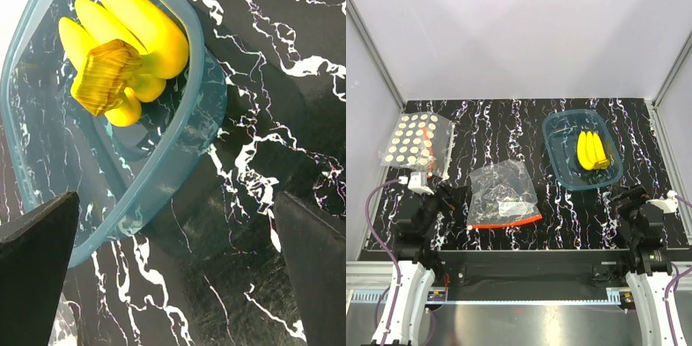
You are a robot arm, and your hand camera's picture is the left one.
the tray near [158, 187] lateral position vs fingertips (millimeters) = left by 14
forward fingertip travel left to the tray near [158, 187] (millimeters) = 68
